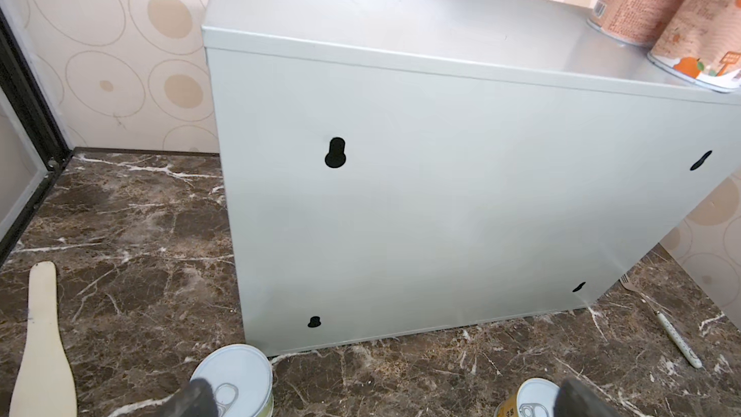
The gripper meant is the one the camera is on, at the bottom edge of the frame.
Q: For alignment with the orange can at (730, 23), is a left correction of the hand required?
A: no
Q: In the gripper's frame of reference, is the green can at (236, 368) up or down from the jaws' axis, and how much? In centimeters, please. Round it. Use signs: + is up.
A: -20
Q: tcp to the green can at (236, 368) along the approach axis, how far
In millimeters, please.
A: 173
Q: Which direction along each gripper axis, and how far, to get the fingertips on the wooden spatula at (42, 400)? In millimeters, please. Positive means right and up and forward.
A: (-332, -223, 162)
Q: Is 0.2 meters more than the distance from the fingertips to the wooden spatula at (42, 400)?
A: no
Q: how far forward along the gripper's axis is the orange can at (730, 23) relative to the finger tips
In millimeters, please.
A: 227
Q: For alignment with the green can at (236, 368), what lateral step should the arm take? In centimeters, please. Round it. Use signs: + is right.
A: -14
